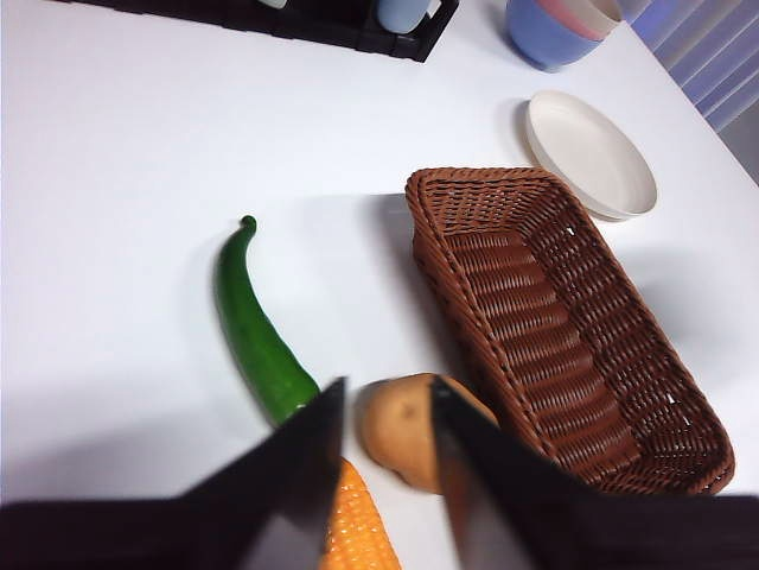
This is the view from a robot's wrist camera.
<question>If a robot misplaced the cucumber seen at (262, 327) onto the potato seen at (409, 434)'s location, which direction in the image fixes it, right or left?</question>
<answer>left</answer>
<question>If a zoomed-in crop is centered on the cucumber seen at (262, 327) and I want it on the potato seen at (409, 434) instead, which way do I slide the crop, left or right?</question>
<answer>right</answer>
